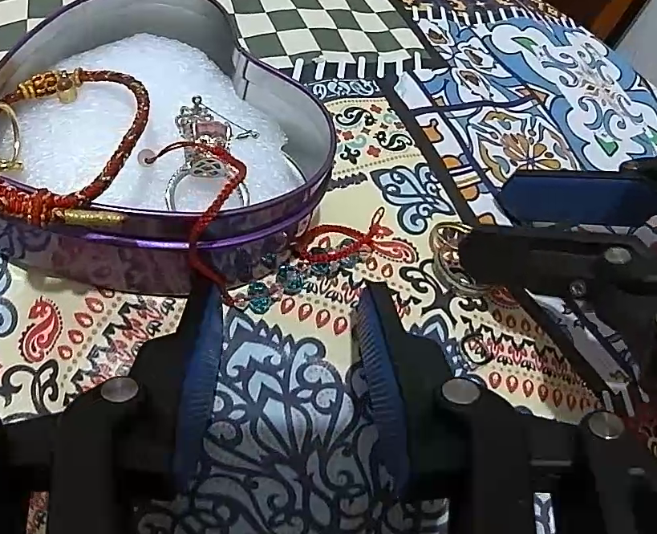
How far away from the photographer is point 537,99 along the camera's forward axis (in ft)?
0.714

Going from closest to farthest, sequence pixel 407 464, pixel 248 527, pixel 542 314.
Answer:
pixel 407 464 < pixel 248 527 < pixel 542 314

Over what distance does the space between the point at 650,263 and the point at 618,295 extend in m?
0.012

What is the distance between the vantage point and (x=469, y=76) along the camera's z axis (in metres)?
0.212

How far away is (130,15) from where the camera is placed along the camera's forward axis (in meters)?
0.129

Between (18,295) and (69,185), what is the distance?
4.0 cm

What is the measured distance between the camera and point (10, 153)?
0.327ft

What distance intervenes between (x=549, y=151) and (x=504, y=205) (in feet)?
0.179

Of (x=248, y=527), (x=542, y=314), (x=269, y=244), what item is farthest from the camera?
(x=542, y=314)

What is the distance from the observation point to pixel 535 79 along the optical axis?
22.7 cm

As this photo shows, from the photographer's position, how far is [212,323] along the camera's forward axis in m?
0.107

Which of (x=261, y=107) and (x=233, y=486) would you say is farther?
(x=261, y=107)

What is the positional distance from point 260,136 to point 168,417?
79 millimetres

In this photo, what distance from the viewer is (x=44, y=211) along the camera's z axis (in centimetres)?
8.9

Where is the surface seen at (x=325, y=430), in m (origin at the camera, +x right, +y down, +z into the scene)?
(0.000, 0.039, 0.114)

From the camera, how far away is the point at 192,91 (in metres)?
0.127

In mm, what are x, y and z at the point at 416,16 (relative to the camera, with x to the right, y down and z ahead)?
(48, -126, 227)

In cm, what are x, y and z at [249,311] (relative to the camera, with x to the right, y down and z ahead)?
(-2.0, 1.2, 12.6)

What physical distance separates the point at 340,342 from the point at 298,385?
0.017m

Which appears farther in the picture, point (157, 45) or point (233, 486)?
point (157, 45)

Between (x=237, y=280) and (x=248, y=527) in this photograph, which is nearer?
(x=248, y=527)

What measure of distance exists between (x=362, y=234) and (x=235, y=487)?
0.277ft

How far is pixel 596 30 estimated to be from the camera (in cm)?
99.4
